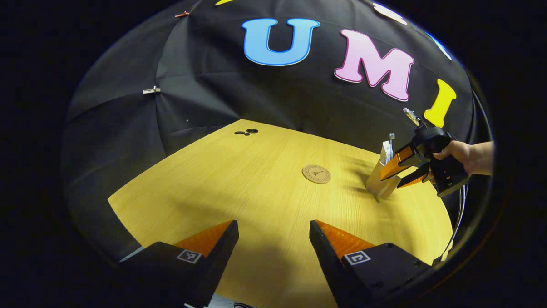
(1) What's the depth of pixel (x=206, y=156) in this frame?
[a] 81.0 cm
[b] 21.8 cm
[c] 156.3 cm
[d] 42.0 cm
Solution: [d] 42.0 cm
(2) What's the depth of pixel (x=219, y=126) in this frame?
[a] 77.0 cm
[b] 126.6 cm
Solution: [a] 77.0 cm
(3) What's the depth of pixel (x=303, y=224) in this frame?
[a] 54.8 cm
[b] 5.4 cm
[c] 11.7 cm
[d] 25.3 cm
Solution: [d] 25.3 cm
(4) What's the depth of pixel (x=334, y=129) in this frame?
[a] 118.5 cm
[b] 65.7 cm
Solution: [b] 65.7 cm
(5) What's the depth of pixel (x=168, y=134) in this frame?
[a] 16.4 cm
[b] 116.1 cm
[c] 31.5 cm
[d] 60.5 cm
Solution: [d] 60.5 cm
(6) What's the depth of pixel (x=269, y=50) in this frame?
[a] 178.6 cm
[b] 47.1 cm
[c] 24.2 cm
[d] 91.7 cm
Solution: [b] 47.1 cm
